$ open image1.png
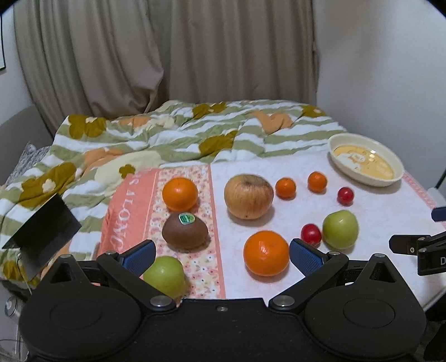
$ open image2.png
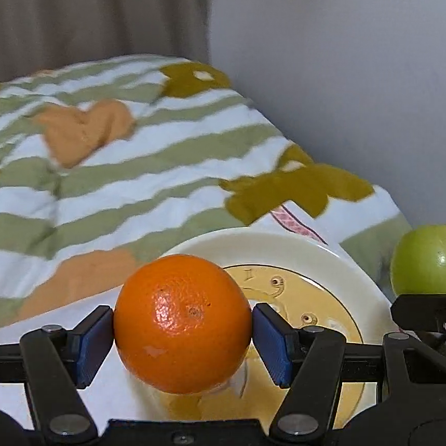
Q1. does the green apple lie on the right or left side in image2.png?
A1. right

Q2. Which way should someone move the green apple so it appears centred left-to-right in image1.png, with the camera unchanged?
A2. left

